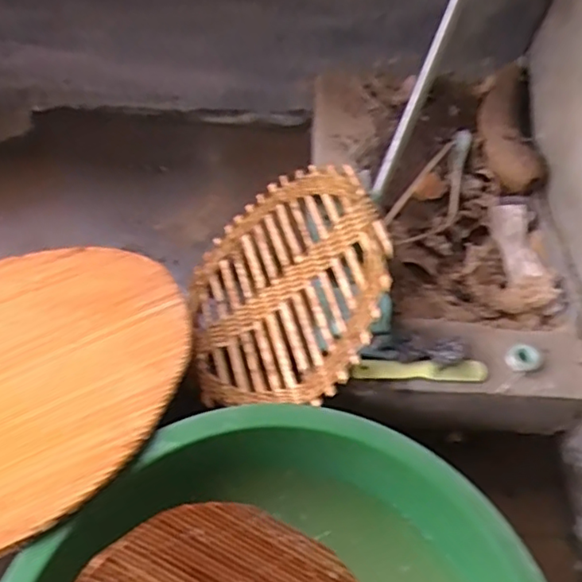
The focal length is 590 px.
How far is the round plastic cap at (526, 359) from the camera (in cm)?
95.0
